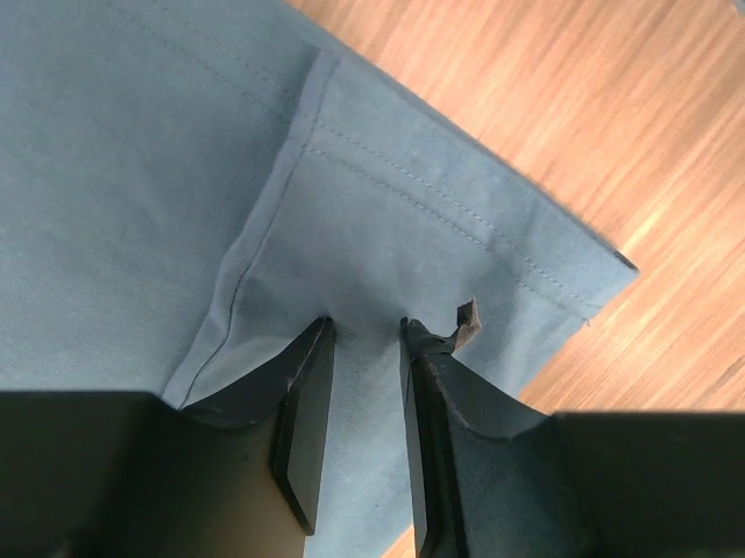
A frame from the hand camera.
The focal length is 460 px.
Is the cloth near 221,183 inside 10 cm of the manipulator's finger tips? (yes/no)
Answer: Yes.
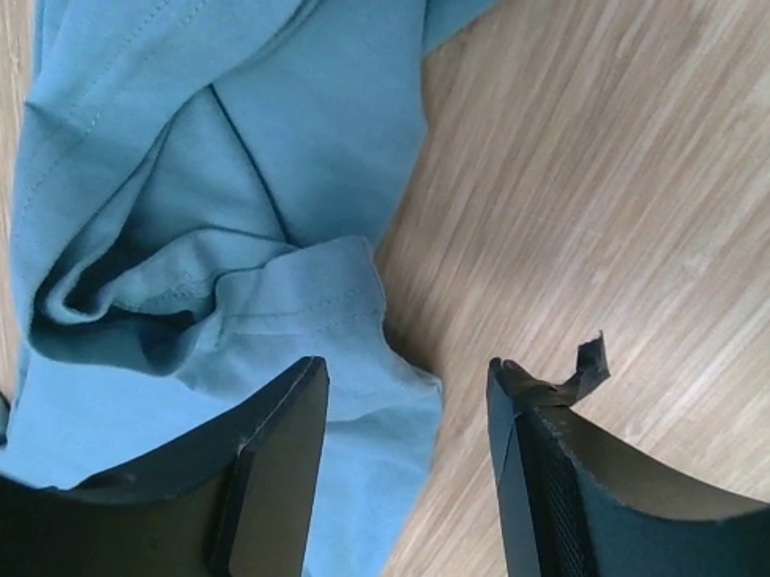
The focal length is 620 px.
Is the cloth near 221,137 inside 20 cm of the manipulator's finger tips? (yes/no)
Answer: Yes.
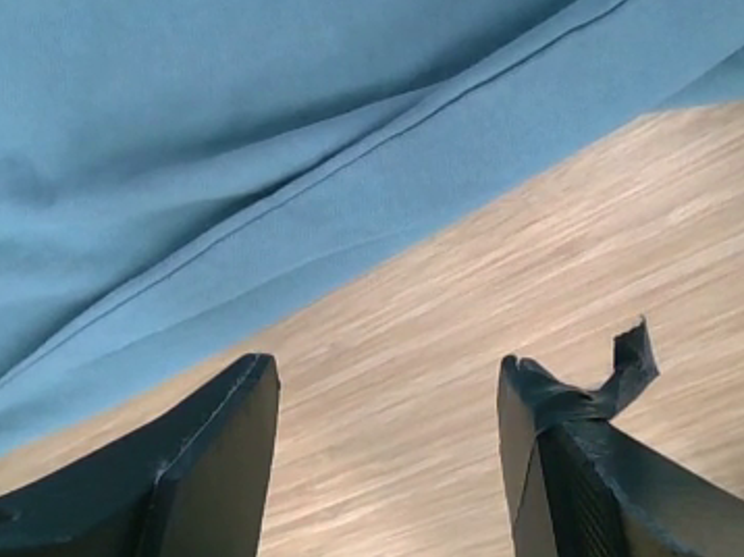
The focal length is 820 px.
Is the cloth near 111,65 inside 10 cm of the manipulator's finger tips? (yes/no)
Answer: No.
